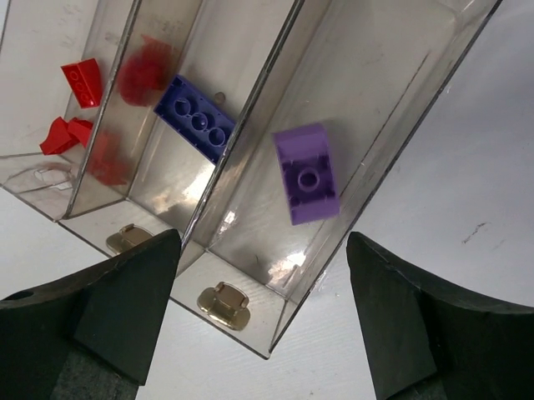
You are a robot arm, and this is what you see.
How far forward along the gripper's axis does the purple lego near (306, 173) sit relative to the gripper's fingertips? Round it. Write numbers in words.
two inches

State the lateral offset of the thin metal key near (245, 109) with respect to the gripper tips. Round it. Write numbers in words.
not visible

